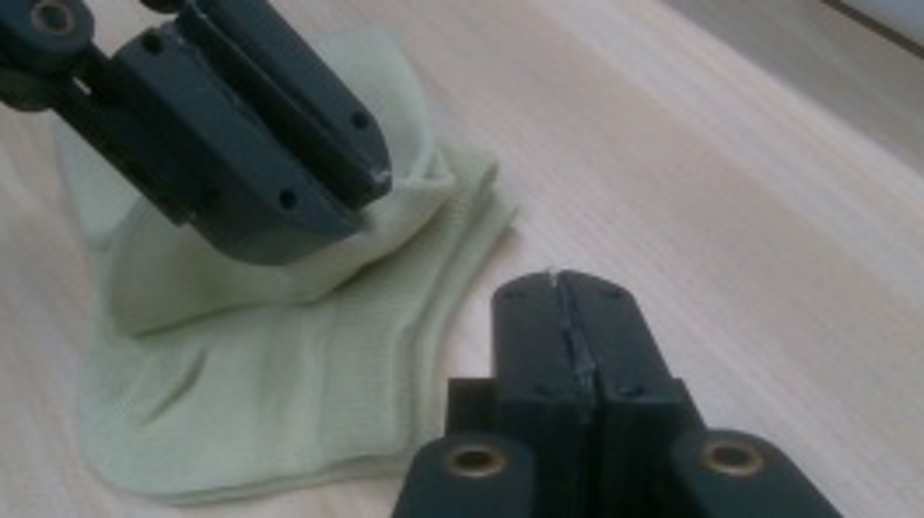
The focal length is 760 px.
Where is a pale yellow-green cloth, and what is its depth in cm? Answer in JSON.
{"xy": [260, 386], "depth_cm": 15.7}
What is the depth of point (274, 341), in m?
0.162
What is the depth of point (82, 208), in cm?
17.8
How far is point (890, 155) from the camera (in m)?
0.178
